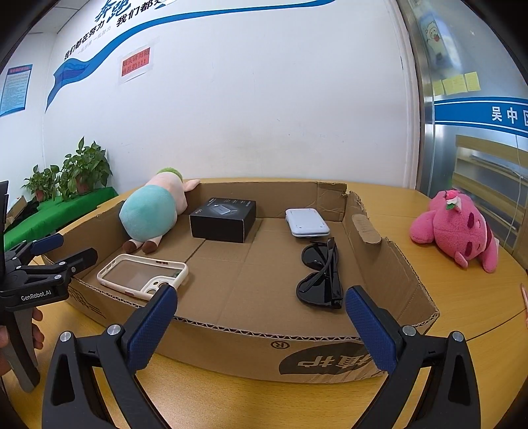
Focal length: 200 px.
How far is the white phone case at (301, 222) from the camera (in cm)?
35.0
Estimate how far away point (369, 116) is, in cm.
67.9
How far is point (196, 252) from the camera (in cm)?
31.7
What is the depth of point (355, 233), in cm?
29.9
